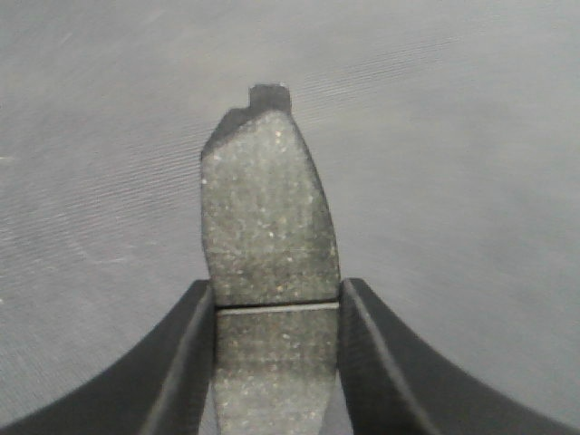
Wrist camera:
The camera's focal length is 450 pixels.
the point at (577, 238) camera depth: 34.9 centimeters
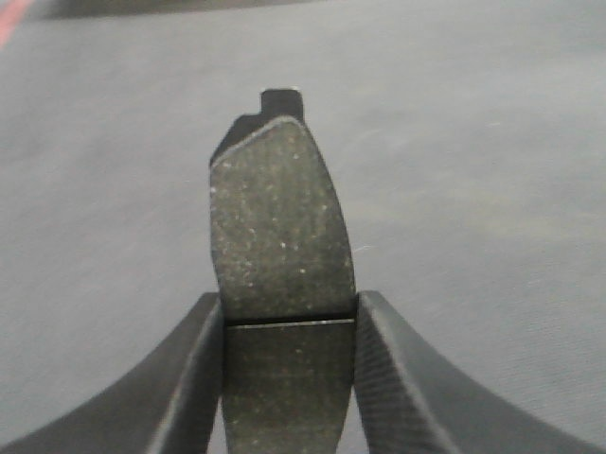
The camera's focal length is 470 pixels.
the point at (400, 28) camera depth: 75.2 centimeters
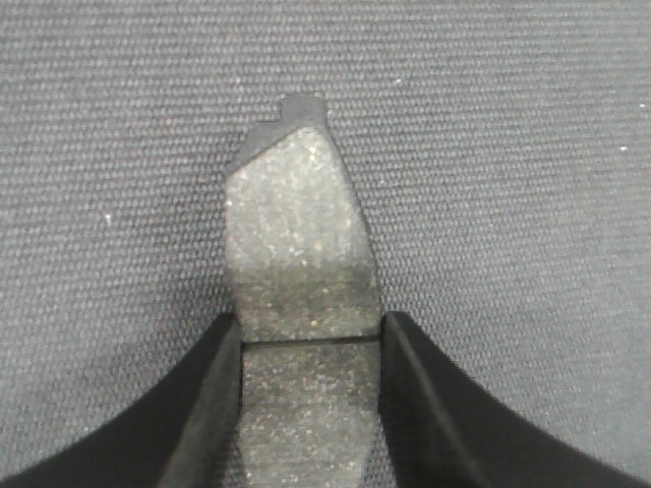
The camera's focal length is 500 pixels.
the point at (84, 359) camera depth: 13.5 centimeters
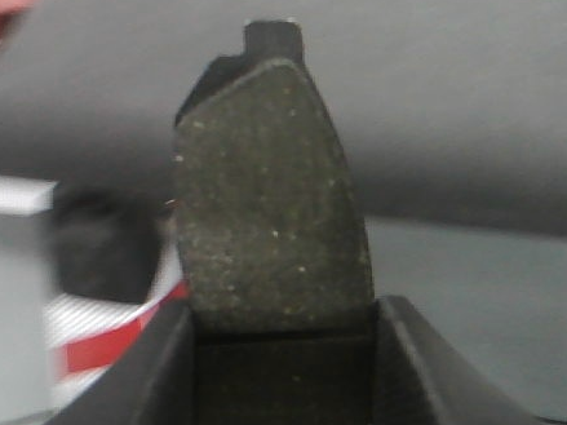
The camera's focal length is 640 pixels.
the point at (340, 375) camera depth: 12.2 centimeters
